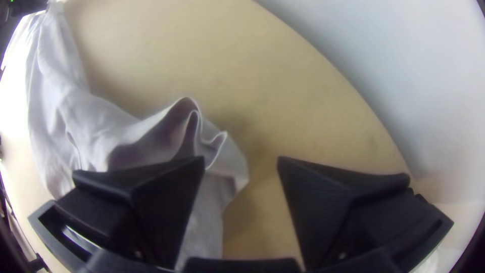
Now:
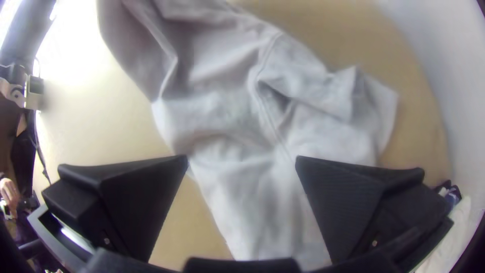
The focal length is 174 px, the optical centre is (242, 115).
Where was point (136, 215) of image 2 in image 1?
on the gripper
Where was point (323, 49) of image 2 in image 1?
[151, 87]
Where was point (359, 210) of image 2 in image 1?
on the gripper
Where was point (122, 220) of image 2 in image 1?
on the gripper
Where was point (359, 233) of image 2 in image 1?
on the gripper
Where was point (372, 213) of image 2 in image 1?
on the gripper
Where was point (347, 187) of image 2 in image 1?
on the gripper
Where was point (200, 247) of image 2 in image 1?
out of view
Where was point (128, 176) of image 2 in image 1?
on the gripper
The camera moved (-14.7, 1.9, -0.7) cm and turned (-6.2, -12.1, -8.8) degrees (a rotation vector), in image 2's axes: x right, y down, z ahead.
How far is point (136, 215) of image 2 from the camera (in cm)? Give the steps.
Same point in image 1: it moves with the camera, so can't triangulate
Estimated depth: about 5.2 cm
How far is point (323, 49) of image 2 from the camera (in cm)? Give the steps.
Same point in image 1: (151, 87)
Lens distortion: too large to triangulate
Estimated depth: about 17.9 cm
